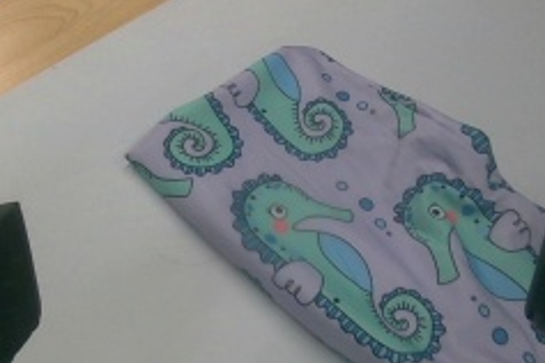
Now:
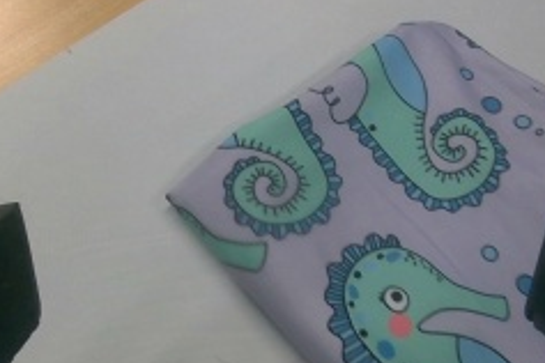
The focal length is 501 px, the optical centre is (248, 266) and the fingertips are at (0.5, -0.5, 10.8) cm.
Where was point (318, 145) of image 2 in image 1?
[226, 121]
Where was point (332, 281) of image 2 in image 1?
[236, 201]
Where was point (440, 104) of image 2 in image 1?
[308, 95]
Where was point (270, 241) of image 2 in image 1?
[194, 177]
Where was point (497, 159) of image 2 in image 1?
[345, 128]
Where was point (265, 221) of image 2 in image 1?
[191, 165]
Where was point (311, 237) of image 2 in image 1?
[222, 175]
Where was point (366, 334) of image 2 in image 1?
[258, 230]
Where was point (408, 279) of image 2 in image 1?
[286, 199]
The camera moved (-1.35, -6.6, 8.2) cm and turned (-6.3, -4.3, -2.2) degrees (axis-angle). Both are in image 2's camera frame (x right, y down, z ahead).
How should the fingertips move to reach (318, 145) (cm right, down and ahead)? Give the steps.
Match in image 1: (226, 121)
Lens distortion: small
With the camera's turn undone = (226, 121) rotated by (6.3, 4.3, 2.2) degrees = (270, 59)
Disparity in y = 59 - 145 = -86 px
Pixels from centre = 59 - 266 = -207 px
Depth = (focal length * move down - pixels from centre * move ahead) / disparity = (501 * (-6.6) - (-207) * 8.2) / (-86) = (-3306.6 - (-1697.4)) / (-86) = -1609.2 / (-86) = 18.7 cm
Right of the camera = (x - centre x) * depth / focal length = (318 - 248) * 18.7 / 501 = 2.6 cm
Down from the camera = (y - centre y) * depth / focal length = (145 - 266) * 18.7 / 501 = -4.5 cm
From the fingertips = (right, down, depth) - fingertips = (2.6, -4.5, 18.7) - (0.5, -0.5, 10.8) = (2.1, -4.0, 7.9) cm
If I closed now, would that point be between the fingertips? no
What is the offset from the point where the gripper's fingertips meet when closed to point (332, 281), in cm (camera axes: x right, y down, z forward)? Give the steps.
Match in image 1: (236, 201)
Lens distortion: small
With the camera's turn undone = (236, 201) rotated by (6.3, 4.3, 2.2) degrees = (277, 144)
Disparity in y = 144 - 281 = -137 px
Pixels from centre = 144 - 266 = -122 px
Depth = (focal length * move down - pixels from centre * move ahead) / disparity = (501 * (-6.6) - (-122) * 8.2) / (-137) = (-3306.6 - (-1000.4)) / (-137) = -2306.2 / (-137) = 16.8 cm
Right of the camera = (x - centre x) * depth / focal length = (332 - 248) * 16.8 / 501 = 2.8 cm
Down from the camera = (y - centre y) * depth / focal length = (281 - 266) * 16.8 / 501 = 0.5 cm
From the fingertips = (right, down, depth) - fingertips = (2.8, 0.5, 16.8) - (0.5, -0.5, 10.8) = (2.3, 1.0, 6.0) cm
If I closed now, would that point be between the fingertips? no
